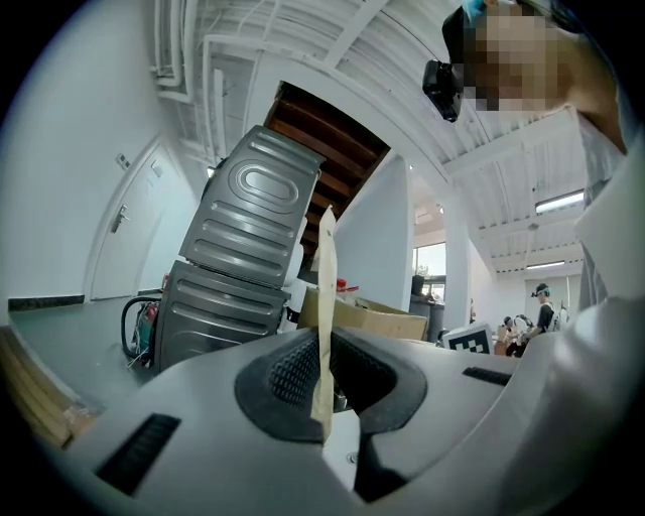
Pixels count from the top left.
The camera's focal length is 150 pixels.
The distance of the surface at (275,305) from the surface at (289,315) is about 0.729 meters.
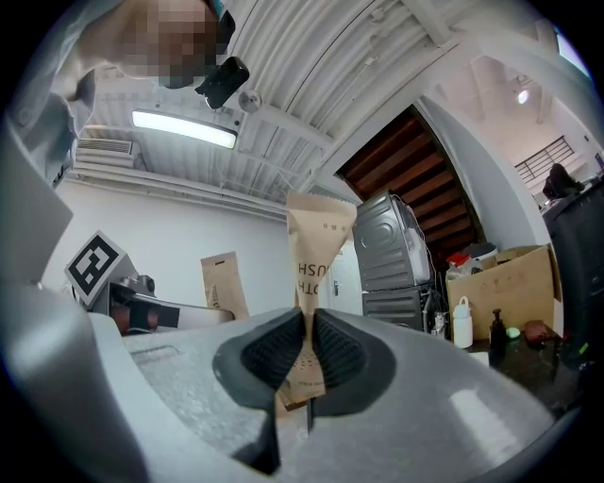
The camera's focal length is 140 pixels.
The distance of the surface at (232,306) from the surface at (338,218) is about 0.153 meters.
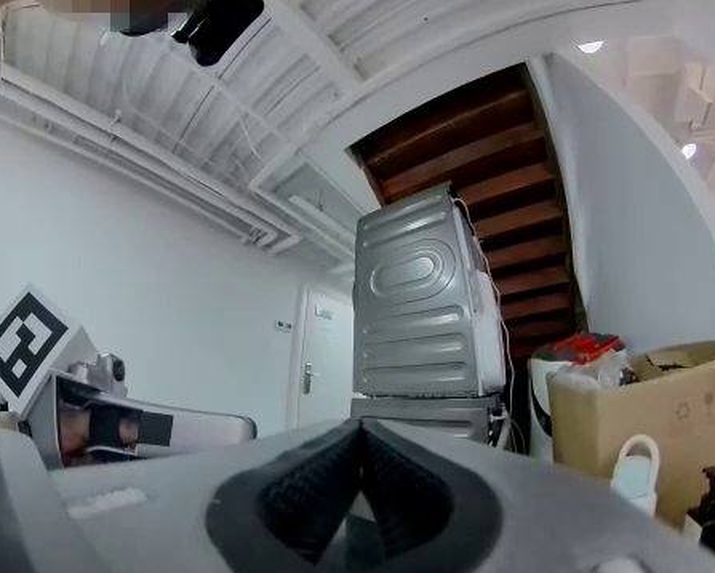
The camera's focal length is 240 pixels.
The distance of the surface at (189,189) from the surface at (315,252) is about 1.551 meters.
